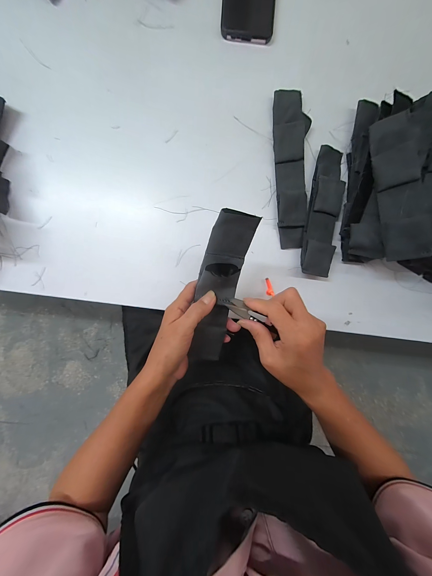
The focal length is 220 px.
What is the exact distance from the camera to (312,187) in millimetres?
339

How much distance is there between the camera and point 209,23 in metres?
0.327

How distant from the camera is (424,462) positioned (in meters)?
1.242

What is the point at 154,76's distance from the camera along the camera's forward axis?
0.326 m

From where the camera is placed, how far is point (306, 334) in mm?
209

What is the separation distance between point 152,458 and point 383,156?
0.532 metres

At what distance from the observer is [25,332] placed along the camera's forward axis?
114.4cm

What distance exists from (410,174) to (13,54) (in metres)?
0.582

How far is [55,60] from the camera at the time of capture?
0.325 meters

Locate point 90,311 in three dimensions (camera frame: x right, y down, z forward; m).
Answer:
(-0.663, 0.126, 1.145)

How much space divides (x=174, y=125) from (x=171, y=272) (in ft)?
0.740

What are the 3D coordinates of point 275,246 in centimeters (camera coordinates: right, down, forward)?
(9.7, -6.8, 35.2)

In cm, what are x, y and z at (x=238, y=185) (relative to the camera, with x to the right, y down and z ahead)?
(3.7, -16.4, 34.9)

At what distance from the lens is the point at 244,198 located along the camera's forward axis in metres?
0.350

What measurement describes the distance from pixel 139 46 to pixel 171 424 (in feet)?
1.830

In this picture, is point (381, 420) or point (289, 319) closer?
point (289, 319)

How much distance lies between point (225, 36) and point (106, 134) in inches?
9.22

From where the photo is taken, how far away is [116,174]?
0.335 m

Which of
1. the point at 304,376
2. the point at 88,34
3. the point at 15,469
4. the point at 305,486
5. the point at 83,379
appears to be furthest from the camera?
the point at 15,469

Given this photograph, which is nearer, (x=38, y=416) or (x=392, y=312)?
(x=392, y=312)

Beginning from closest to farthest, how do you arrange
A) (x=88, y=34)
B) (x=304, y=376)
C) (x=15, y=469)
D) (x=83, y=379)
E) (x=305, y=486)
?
(x=305, y=486) < (x=304, y=376) < (x=88, y=34) < (x=83, y=379) < (x=15, y=469)

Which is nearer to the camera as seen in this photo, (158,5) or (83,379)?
(158,5)

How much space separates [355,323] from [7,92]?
64.5 cm
